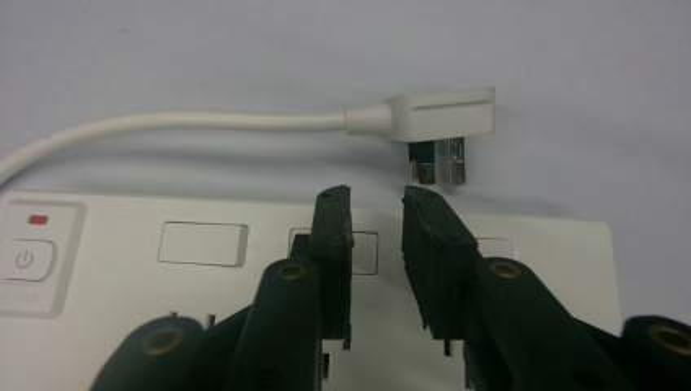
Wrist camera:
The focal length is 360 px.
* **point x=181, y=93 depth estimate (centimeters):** 16.2
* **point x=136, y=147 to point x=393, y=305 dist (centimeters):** 12.9
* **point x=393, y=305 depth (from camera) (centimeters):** 11.2
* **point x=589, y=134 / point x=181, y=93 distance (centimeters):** 18.1
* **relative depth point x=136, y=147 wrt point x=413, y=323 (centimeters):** 4.5
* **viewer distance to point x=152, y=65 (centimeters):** 16.6
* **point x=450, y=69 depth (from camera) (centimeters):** 15.9
